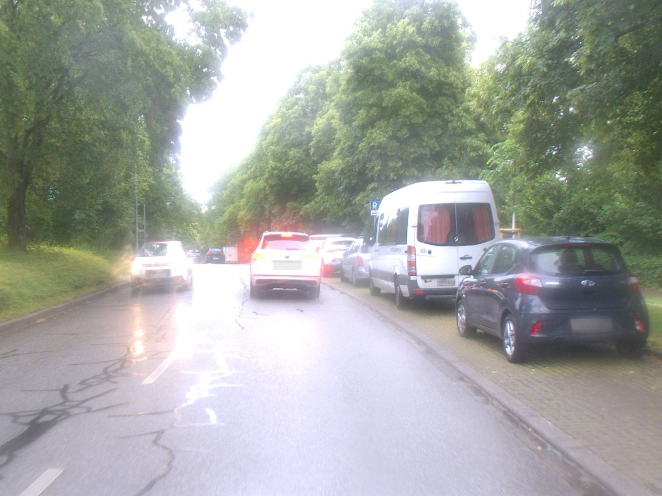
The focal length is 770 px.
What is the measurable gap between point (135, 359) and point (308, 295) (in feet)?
38.0

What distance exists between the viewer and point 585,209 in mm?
41285

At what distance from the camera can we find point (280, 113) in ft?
211

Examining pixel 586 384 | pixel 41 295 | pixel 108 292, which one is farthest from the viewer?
pixel 108 292

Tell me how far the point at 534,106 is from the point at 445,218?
268 centimetres

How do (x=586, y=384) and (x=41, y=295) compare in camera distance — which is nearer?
(x=586, y=384)

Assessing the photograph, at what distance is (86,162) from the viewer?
21.3 m

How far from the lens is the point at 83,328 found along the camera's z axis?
13.9m

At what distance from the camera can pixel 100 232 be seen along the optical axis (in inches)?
1575

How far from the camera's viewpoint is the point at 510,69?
44.6ft

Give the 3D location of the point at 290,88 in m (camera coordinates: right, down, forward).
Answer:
(-3.42, -12.88, 64.78)

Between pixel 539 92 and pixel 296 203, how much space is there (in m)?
50.5

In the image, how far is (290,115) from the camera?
6371 centimetres

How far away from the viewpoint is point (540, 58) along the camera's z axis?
14.2m

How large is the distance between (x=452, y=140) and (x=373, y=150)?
405 cm

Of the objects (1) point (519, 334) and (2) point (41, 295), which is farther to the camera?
(2) point (41, 295)

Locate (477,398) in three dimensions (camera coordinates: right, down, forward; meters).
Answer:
(1.46, 1.43, 7.72)

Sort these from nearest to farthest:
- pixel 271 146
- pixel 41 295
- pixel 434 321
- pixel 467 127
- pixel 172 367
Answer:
pixel 172 367 → pixel 434 321 → pixel 41 295 → pixel 467 127 → pixel 271 146

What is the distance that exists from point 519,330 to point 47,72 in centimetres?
1452

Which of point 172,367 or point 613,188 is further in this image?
point 613,188

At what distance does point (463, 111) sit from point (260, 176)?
35.0 m

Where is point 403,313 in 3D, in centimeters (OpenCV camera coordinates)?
(150, 129, 1597)

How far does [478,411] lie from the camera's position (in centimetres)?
709
